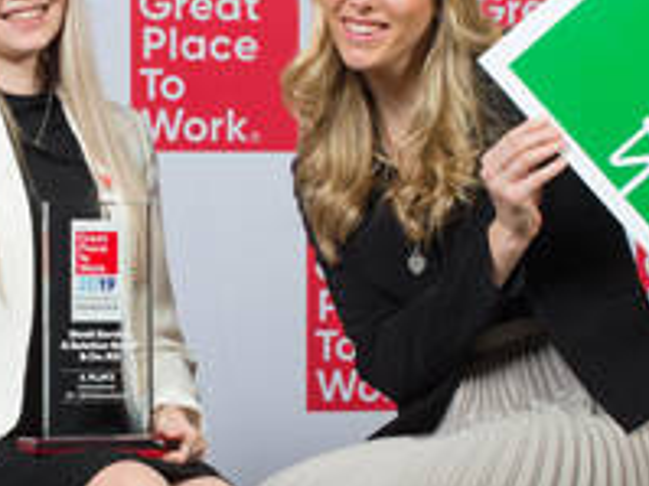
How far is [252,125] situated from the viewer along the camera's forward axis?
340cm

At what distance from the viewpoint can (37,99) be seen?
8.24ft

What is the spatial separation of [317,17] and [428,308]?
0.46m

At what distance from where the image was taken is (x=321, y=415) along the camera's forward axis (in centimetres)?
345

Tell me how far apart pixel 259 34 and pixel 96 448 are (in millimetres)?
1318

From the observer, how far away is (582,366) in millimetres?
2179

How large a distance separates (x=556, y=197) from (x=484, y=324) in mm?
198

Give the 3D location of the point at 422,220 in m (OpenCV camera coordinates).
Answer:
(0.13, -0.03, 2.27)

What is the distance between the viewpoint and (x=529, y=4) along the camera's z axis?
350 cm

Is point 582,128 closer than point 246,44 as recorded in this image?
Yes

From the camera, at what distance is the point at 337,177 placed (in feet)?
7.64

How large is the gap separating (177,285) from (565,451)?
55.0 inches

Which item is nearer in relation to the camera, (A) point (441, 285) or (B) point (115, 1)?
(A) point (441, 285)

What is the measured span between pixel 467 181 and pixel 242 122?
3.98ft

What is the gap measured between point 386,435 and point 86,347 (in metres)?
0.42

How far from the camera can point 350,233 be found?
2.33 m

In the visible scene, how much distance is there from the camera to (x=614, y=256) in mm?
2257

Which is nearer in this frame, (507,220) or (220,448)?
(507,220)

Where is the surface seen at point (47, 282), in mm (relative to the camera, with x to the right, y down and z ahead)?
(-359, 51, 2229)

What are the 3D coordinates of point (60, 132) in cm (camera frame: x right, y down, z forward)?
(-39, -16, 251)

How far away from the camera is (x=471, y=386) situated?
2.25m
